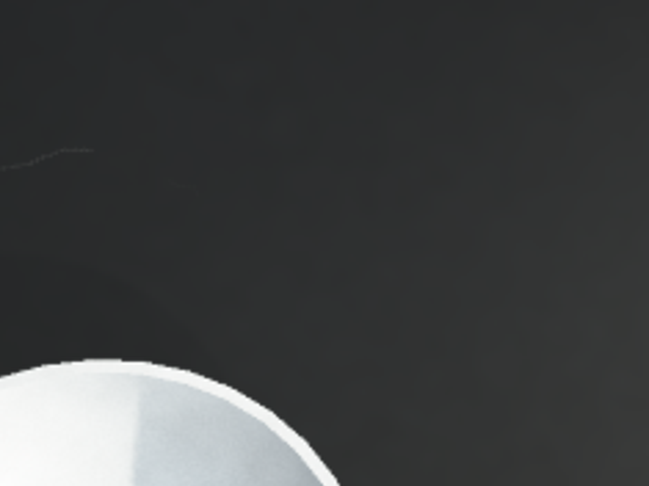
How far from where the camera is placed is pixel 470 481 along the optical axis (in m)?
0.33

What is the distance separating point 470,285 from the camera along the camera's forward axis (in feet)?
1.15

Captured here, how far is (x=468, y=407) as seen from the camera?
1.102ft

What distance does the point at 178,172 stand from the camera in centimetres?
36.5

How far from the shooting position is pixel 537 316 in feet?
1.14

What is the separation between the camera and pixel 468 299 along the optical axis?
1.146ft
